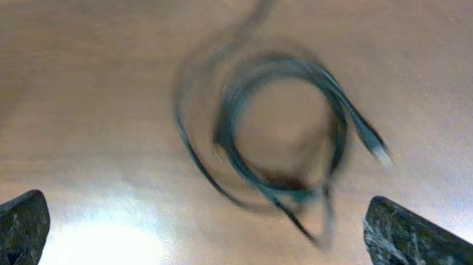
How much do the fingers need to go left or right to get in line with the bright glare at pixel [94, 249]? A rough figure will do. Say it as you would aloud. Sixteen centimetres left.
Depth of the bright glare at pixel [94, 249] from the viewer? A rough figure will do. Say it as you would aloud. Forty-four centimetres.
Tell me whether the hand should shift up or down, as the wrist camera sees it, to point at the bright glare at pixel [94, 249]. Down.
